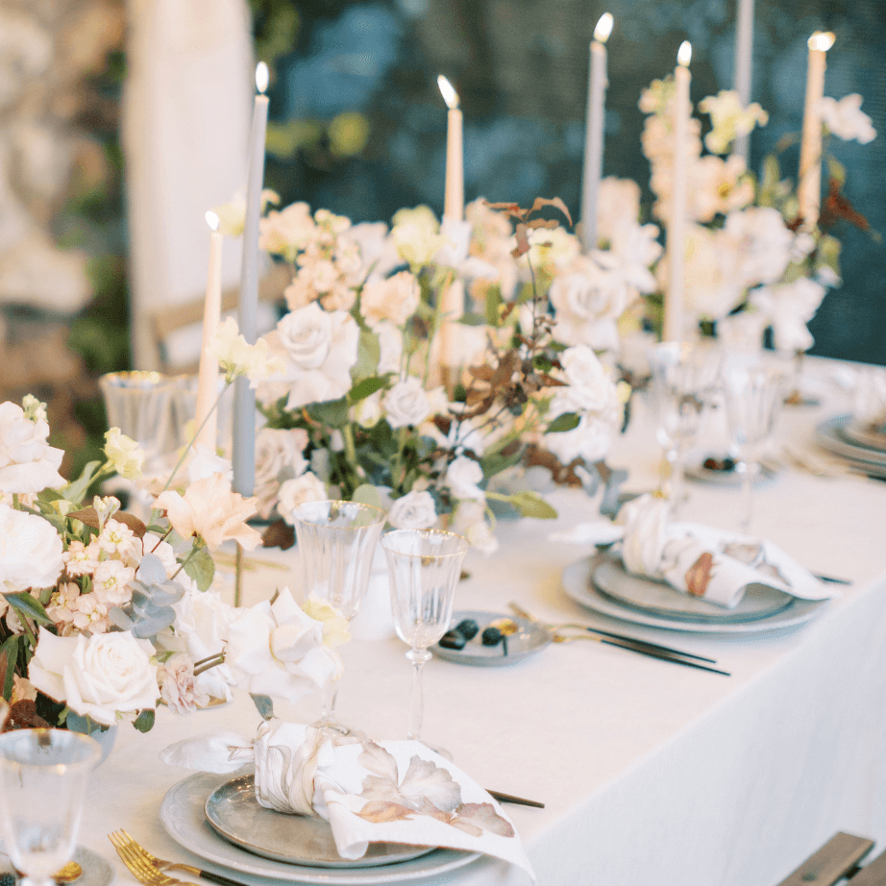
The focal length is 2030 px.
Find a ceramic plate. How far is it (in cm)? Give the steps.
Position in the image: (258, 866)
Opposite edges: (160, 814), (478, 857)
Apparent size = sqrt((478 - 160)^2 + (857 - 814)^2) = 321 px
Actual size ≈ 25.8 cm
Depth = focal length * actual size / apparent size = 2030 * 25.8 / 321 = 163.2 cm
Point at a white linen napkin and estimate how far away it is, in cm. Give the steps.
Position in the image: (362, 787)
Opposite edges: (169, 747), (518, 836)
Apparent size = sqrt((518 - 169)^2 + (836 - 747)^2) = 360 px
Actual size ≈ 29.7 cm
Depth = focal length * actual size / apparent size = 2030 * 29.7 / 360 = 167.5 cm
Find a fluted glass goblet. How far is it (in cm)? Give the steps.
Position in the image: (337, 563)
Opposite edges: (332, 727), (340, 500)
Apparent size = sqrt((340 - 332)^2 + (727 - 500)^2) = 227 px
Actual size ≈ 20.6 cm
Depth = focal length * actual size / apparent size = 2030 * 20.6 / 227 = 184.2 cm
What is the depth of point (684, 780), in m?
1.941
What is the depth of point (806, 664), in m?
2.198
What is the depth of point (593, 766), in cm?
184.2
